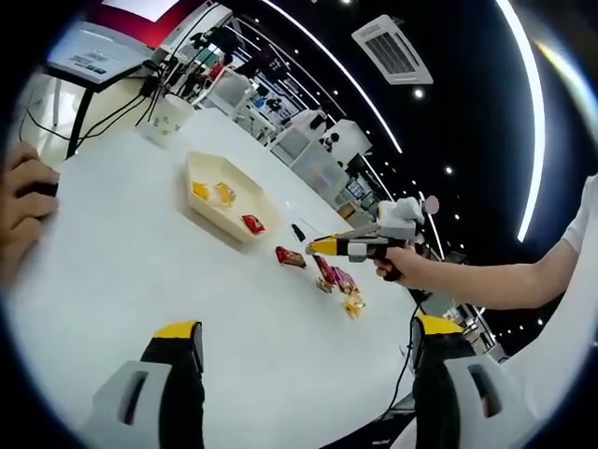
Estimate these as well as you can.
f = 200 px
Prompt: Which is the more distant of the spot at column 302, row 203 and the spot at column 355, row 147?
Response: The spot at column 355, row 147

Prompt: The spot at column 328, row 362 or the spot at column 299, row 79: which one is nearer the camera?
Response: The spot at column 328, row 362

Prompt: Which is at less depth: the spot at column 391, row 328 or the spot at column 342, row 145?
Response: The spot at column 391, row 328

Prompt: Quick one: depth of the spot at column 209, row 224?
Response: 265mm

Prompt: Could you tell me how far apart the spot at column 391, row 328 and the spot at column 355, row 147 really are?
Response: 5174mm

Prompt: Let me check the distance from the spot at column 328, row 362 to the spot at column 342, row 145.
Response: 5395mm

